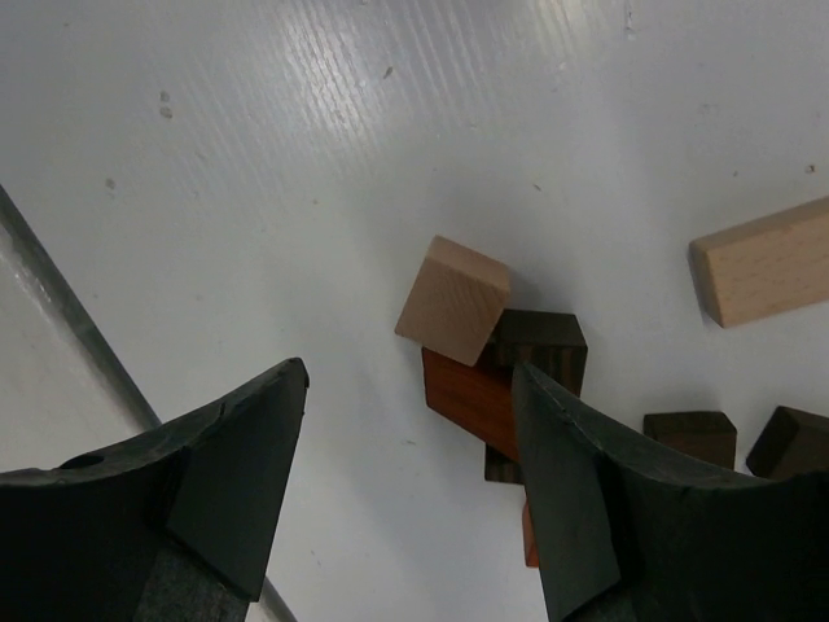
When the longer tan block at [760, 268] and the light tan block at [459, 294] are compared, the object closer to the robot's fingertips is the light tan block.
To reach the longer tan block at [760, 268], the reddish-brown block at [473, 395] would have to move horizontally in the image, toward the right.
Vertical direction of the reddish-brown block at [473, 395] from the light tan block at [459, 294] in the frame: down
